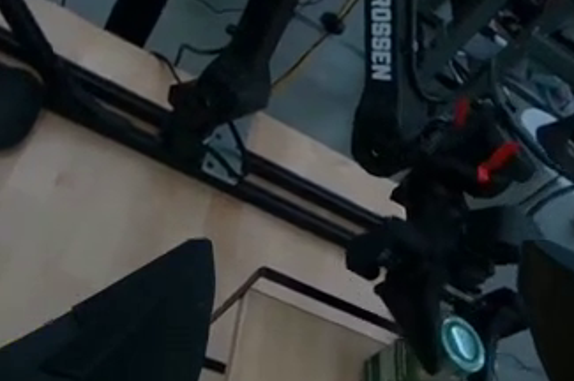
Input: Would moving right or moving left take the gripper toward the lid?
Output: right
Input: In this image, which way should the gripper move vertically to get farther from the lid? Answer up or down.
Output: up
